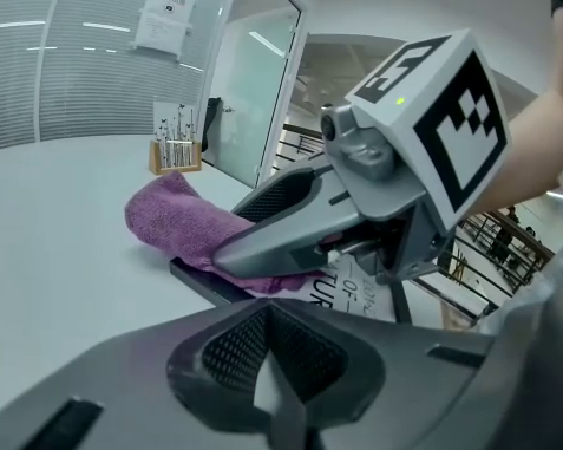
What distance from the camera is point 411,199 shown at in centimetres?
7.9

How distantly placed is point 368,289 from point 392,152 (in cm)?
13.6

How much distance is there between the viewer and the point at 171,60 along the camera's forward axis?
0.778m

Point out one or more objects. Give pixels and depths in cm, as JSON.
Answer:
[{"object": "cloth", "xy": [179, 217], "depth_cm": 12.2}]

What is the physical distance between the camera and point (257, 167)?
85.68 inches

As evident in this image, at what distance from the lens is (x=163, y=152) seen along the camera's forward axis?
277mm

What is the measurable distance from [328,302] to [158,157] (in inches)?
13.70

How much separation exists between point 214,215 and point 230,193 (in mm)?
176

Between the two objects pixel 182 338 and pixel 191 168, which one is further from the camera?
pixel 191 168

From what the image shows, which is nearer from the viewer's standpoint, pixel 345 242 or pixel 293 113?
pixel 345 242

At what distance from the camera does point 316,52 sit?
110.07 inches

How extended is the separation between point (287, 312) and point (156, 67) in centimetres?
148.6

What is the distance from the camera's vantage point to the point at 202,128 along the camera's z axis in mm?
1262

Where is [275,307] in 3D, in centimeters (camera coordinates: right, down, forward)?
(-0.3, 4.2, 8.6)

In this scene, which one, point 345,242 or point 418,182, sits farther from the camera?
point 345,242

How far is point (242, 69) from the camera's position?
183.0 centimetres

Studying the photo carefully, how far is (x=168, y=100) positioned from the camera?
939mm

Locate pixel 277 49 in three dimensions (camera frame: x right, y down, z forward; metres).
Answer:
(0.001, -2.047, 1.518)
